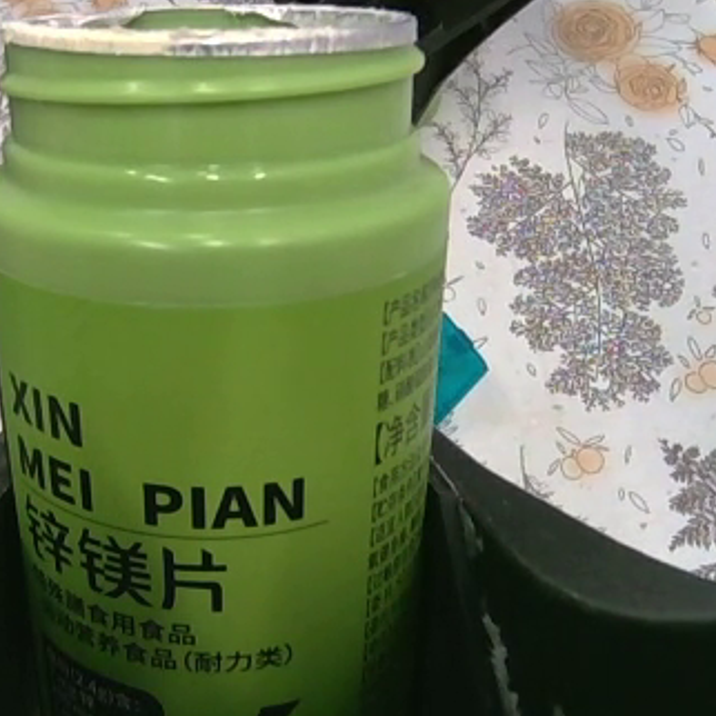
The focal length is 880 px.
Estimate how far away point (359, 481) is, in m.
0.08
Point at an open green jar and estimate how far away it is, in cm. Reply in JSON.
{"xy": [207, 432], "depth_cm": 7.7}
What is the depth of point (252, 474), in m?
0.08
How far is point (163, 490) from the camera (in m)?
0.08
